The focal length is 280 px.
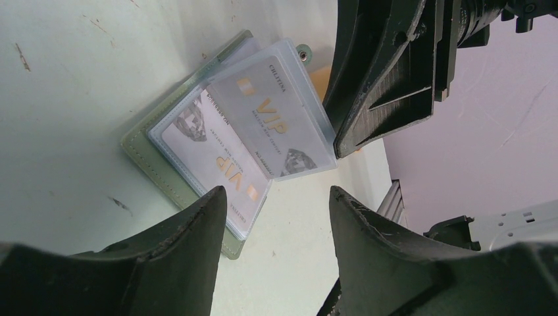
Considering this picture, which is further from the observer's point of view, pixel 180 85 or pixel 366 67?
pixel 366 67

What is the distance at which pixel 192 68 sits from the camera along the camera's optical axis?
0.19m

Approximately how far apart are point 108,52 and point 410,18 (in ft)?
0.55

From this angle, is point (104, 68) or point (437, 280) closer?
point (437, 280)

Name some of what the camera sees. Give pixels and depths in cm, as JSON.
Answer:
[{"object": "card holder", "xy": [141, 154], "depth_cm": 14.4}]

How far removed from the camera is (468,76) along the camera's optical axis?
1.968 feet

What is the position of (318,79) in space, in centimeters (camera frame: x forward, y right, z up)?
(30.1, 4.0, 8.5)

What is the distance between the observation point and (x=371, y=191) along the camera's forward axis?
507 mm

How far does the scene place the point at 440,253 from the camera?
0.06 metres

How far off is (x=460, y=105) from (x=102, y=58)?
0.69 meters

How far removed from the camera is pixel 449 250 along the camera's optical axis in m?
0.07

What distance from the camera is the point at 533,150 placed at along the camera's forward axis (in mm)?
573

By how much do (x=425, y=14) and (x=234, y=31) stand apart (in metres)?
0.14

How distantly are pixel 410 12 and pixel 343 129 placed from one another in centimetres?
7.8

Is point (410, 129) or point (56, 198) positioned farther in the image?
point (410, 129)

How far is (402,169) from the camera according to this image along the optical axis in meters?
0.71

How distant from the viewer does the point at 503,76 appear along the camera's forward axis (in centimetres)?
57.0

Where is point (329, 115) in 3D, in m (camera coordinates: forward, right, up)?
(0.201, 0.035, 0.031)
